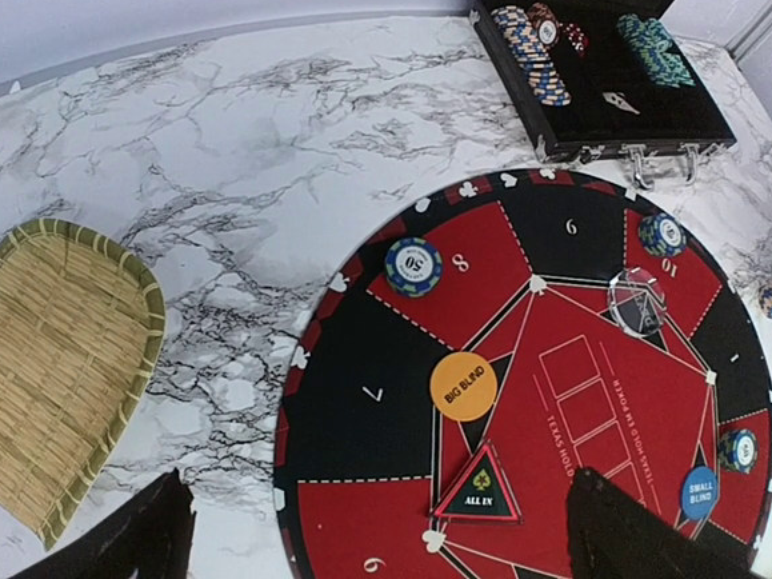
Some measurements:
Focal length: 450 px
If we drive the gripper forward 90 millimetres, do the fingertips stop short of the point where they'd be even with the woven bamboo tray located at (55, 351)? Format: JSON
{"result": true}
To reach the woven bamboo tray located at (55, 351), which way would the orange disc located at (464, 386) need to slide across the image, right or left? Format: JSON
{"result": "left"}
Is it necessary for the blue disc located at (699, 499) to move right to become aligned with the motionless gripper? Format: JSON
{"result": false}
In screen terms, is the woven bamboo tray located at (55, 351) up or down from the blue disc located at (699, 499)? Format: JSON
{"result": "up"}
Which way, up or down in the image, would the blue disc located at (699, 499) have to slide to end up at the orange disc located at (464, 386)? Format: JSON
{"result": "up"}
